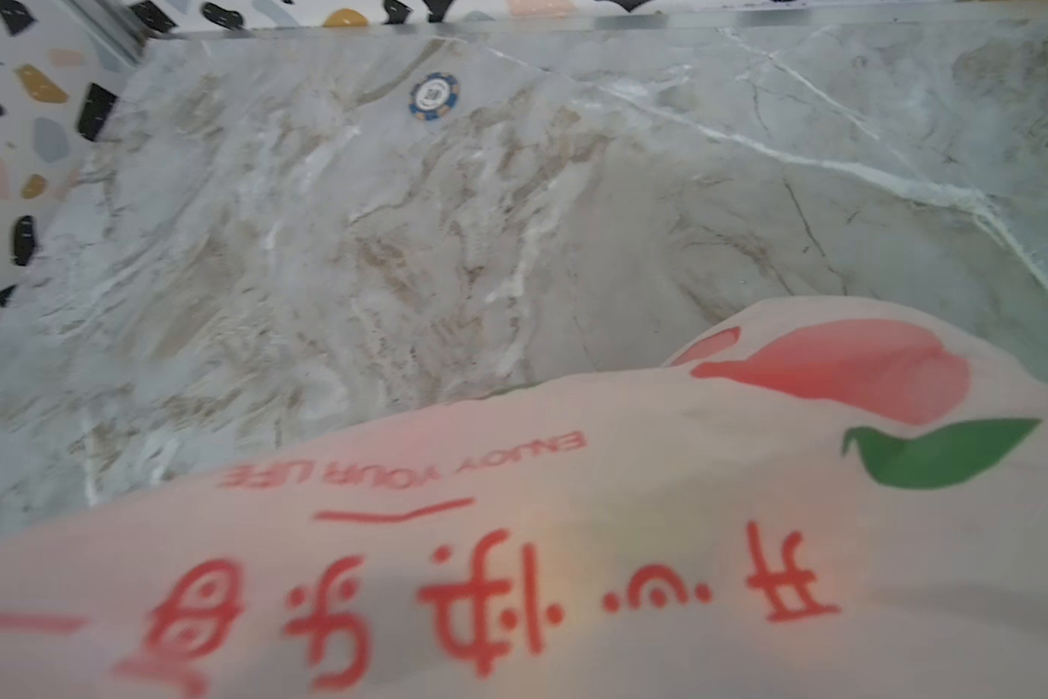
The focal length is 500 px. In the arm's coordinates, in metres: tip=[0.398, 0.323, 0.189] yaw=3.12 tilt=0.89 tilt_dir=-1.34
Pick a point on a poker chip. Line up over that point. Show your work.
Poker chip: pixel (434, 95)
Going straight down, the gripper lands at: (607, 618)
Offset right in the image: about -0.101 m
Offset up in the image: about 0.336 m
Image right, in the arm's axes = (cos(yaw), sin(yaw)) = (cos(3.12), sin(3.12)) = (-1.000, 0.022)
Image up, in the arm's axes = (-sin(yaw), cos(yaw)) = (-0.022, -1.000)
Move = offset right * image right + offset up * image up = -0.101 * (-1.000, 0.022) + 0.336 * (-0.022, -1.000) = (0.094, -0.338) m
New position = tip + move = (0.398, 0.323) + (0.094, -0.338) = (0.492, -0.015) m
Distance to move = sqrt(0.094^2 + (-0.338)^2) = 0.351 m
Lined up to begin with (within 0.02 m)? 0.351 >= 0.02, so no
